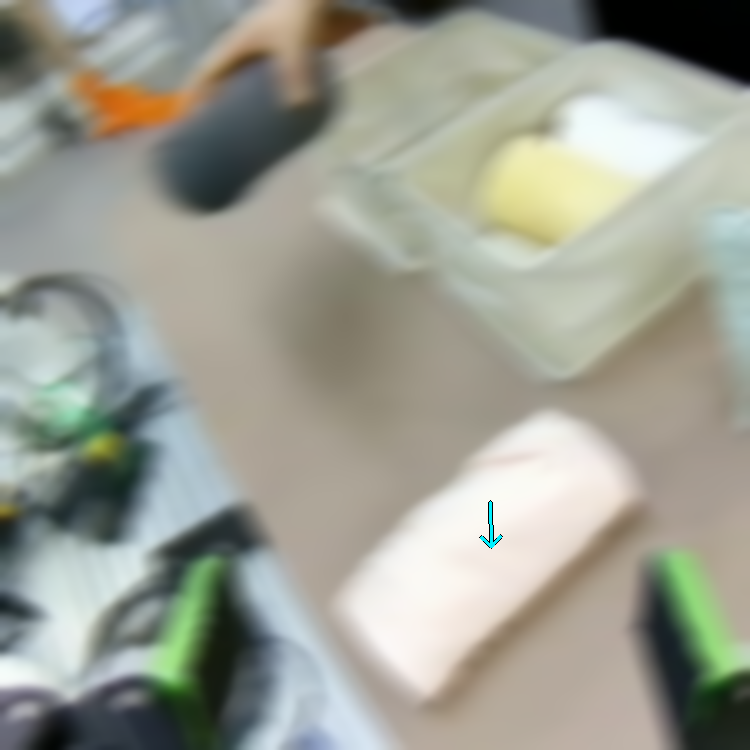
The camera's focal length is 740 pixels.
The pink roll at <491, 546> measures 0.10 m across.
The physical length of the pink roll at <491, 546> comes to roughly 0.22 m.
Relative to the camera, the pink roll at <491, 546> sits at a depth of 0.47 m.
